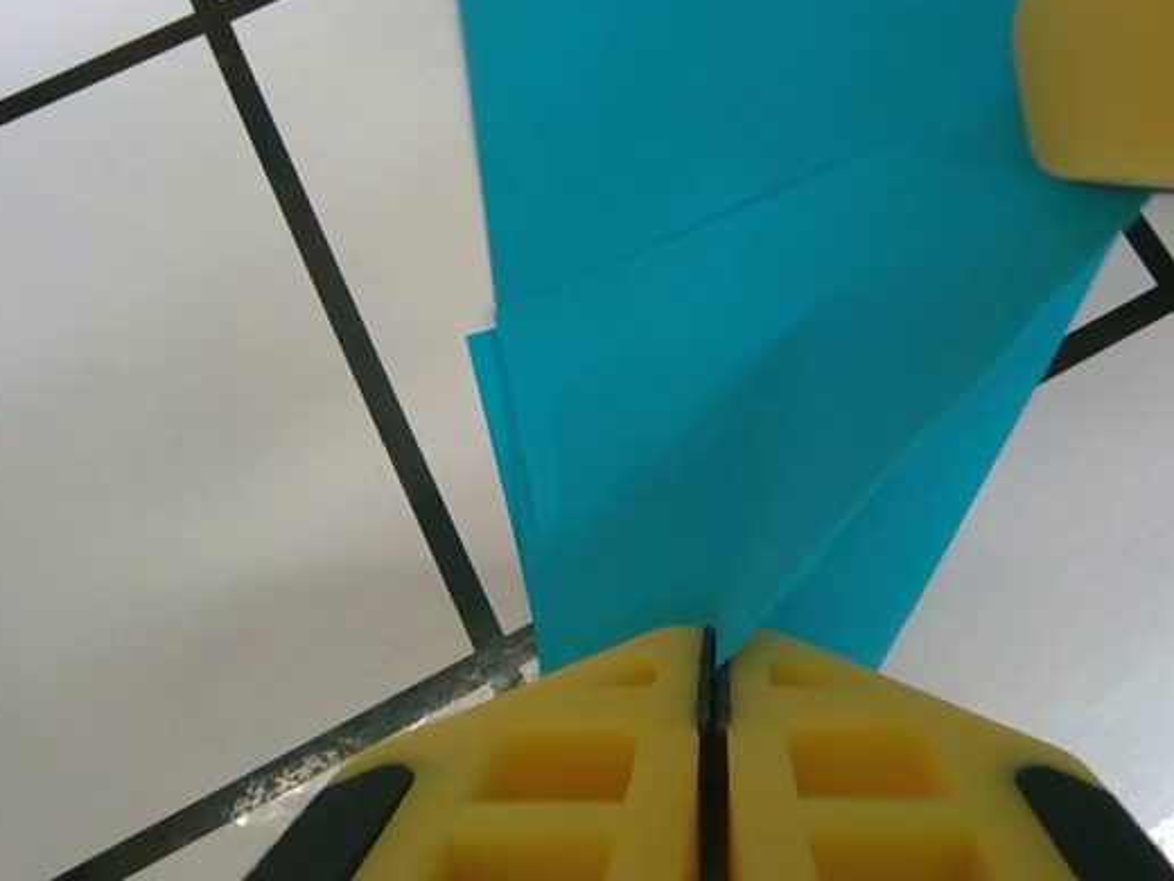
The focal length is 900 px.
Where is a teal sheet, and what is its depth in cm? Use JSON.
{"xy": [789, 260], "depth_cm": 11.7}
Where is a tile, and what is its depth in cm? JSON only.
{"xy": [213, 586], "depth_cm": 11.1}
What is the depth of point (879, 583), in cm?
10.9
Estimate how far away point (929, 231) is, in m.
0.118
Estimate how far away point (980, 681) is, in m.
0.108
